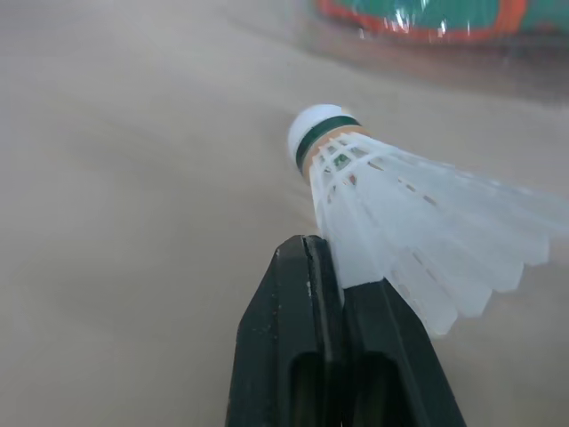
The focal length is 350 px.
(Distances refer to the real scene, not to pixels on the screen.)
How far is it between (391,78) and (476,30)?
51 mm

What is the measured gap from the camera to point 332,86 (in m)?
0.162

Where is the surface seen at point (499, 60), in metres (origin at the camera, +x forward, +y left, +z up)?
(0.182, -0.115, 0.083)

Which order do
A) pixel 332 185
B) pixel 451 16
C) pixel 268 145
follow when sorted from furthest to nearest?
pixel 451 16 > pixel 268 145 > pixel 332 185

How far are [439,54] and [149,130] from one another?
0.503 ft

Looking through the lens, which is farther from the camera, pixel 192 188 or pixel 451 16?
pixel 451 16

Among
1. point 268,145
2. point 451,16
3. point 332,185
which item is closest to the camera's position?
point 332,185

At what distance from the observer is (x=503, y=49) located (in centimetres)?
18.3

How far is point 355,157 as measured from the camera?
10.5cm

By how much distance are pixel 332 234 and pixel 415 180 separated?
0.039 m

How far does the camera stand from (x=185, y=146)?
0.129 m

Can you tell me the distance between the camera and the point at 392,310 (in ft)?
0.204

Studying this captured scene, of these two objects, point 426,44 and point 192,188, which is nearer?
point 192,188

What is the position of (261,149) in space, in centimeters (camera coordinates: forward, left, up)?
(13.0, 0.8, 2.5)

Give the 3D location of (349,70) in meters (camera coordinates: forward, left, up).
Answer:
(0.173, -0.033, 0.072)

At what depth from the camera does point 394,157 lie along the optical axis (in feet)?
0.343

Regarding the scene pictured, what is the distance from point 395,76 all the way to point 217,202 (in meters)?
0.117

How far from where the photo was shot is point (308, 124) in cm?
11.8

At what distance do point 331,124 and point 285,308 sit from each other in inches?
2.86

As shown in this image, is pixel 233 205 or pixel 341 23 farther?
pixel 341 23

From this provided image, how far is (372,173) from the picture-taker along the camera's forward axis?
0.101 m

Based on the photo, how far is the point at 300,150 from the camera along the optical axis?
0.119 m
